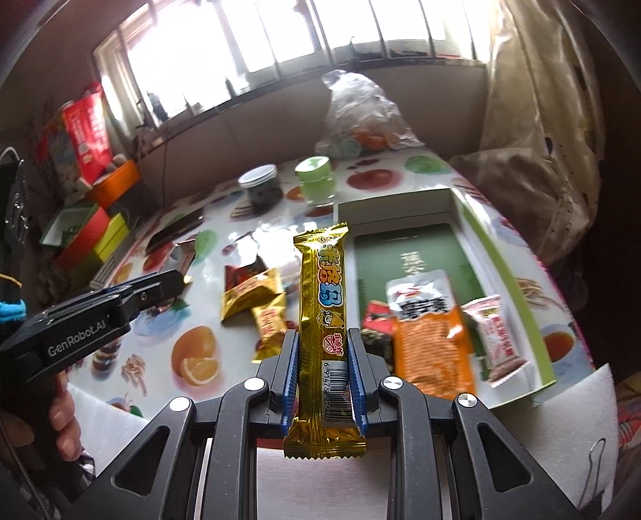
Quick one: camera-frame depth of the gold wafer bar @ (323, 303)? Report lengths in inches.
Looks like 5 in.
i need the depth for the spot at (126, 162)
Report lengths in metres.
0.55 m from the camera.
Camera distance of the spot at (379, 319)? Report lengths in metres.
It's about 0.19 m away.
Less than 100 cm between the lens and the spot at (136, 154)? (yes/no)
Yes.
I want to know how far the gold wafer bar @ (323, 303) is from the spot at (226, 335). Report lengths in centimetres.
16 cm or so.
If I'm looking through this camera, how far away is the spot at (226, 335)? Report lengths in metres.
It's roughly 0.24 m from the lens.
